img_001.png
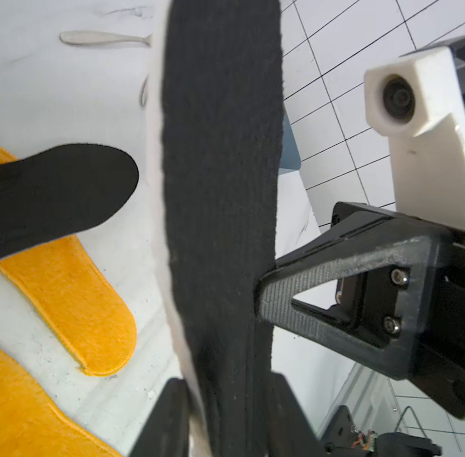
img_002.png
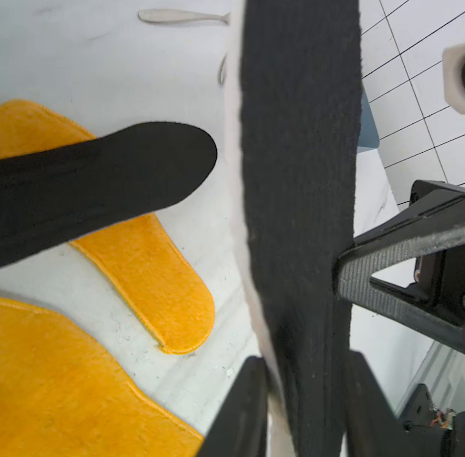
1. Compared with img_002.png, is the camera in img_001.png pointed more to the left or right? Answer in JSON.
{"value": "right"}
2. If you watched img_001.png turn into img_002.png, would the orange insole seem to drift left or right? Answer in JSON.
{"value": "right"}
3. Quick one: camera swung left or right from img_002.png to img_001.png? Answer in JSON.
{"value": "right"}
